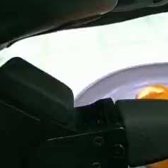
* **viewer distance to the spot at pixel <91, 30>:** 50.1 centimeters
* **the spot at pixel <91, 30> → the spot at pixel <75, 48> length:** 7.6 centimeters
* **estimated 3D distance, the spot at pixel <151, 67> to the spot at pixel <161, 153>:** 22.1 centimeters
* **relative depth the spot at pixel <140, 77> wrt the spot at pixel <161, 153>:** 21.0 centimeters
* **estimated 3D distance, the spot at pixel <138, 95> to the spot at pixel <154, 71>:** 4.3 centimeters
* **farther object (the spot at pixel <151, 67> | the spot at pixel <75, 48>):** the spot at pixel <75, 48>
* **camera range to the spot at pixel <154, 71>:** 32.2 centimeters
